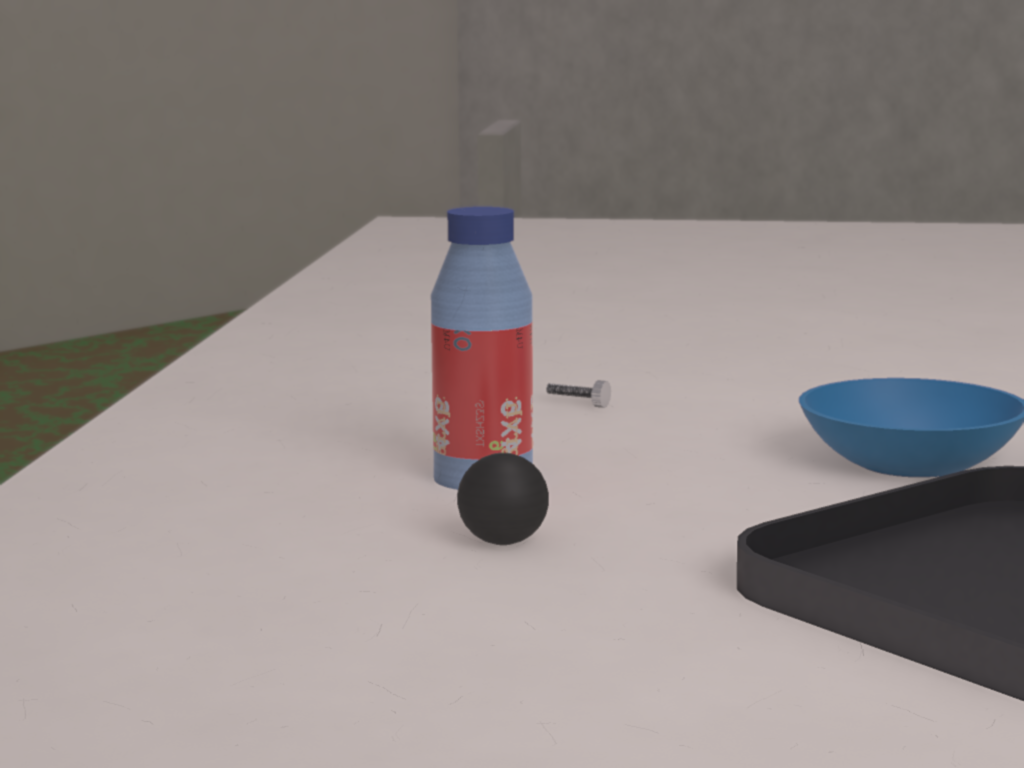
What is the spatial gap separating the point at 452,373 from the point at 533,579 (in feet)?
0.470

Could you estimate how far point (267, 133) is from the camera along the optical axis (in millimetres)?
4635

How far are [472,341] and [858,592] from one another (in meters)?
0.245

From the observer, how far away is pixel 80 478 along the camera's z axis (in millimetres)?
921

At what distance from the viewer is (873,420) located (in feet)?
3.179

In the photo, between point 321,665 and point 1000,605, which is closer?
point 321,665

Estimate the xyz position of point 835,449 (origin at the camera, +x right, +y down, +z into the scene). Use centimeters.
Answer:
(15.0, 3.0, 91.9)

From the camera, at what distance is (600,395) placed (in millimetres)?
1042

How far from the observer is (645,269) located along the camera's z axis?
4.836ft

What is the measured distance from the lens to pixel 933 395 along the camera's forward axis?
972 mm

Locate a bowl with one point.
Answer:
[913, 412]

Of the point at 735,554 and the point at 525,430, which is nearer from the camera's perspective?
the point at 735,554

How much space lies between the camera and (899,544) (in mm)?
803

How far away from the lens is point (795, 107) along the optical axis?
4325 mm

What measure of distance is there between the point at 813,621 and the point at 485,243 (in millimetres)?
248

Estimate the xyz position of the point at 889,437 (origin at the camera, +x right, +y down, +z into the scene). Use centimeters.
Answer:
(16.8, 2.4, 88.4)

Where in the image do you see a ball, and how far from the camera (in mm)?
(503, 498), 796 mm

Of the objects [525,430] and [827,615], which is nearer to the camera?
[827,615]

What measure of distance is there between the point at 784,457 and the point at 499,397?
0.499 ft
